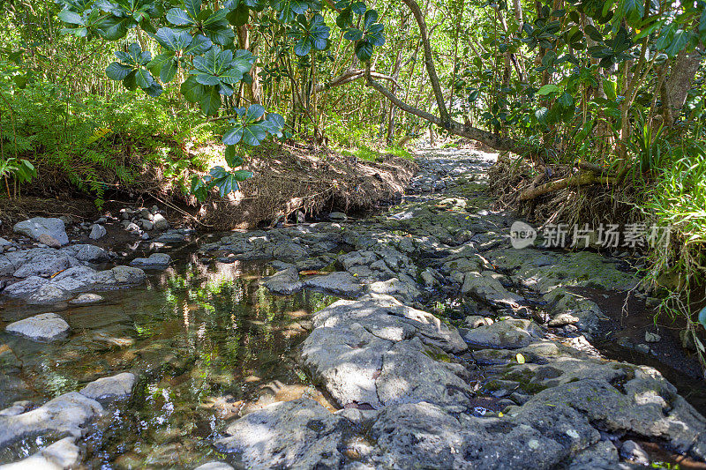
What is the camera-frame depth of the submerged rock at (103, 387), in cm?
239.1
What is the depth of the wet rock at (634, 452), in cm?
182.3
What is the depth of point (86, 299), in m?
3.738
